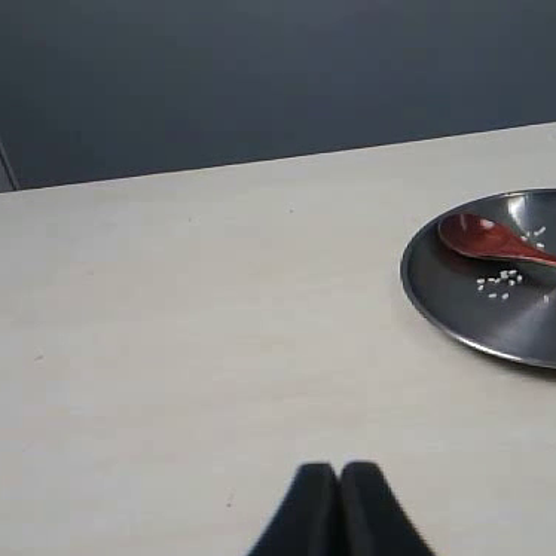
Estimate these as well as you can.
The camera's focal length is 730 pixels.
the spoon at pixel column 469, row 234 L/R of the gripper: Right
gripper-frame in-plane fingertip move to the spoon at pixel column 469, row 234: Right 9.4 centimetres, down 4.6 centimetres
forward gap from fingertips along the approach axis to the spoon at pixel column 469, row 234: 38.9 centimetres
